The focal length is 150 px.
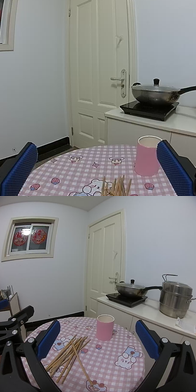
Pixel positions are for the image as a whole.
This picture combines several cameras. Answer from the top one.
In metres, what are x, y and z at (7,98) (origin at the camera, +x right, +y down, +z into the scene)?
(-0.945, -0.003, 1.363)

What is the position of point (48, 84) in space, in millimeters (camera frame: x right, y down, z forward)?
(-583, -157, 1714)

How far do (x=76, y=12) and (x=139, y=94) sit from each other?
1.348 meters

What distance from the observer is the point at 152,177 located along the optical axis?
15.33 inches

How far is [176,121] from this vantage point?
0.685 metres

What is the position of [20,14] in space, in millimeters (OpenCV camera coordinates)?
(-854, -928, 1321)

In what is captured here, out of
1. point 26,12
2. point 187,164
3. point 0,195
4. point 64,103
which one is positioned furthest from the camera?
point 64,103

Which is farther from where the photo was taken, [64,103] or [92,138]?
[64,103]

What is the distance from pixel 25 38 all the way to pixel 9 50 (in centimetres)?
23.4

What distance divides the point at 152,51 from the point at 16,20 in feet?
4.658

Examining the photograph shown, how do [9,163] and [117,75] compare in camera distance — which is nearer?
[9,163]

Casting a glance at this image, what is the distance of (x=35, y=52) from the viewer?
1.540 m

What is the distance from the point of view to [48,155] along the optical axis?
170.9 centimetres

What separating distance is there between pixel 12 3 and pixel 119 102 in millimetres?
1578

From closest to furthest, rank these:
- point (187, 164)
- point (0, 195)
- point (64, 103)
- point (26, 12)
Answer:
point (0, 195) → point (187, 164) → point (26, 12) → point (64, 103)

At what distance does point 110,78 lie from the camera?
1.414 m

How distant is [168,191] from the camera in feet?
1.040

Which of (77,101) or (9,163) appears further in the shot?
(77,101)

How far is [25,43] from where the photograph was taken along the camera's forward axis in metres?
1.438

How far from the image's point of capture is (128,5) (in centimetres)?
113.4

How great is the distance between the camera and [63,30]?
1760 millimetres

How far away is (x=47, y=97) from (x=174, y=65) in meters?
1.398

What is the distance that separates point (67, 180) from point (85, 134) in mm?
1406
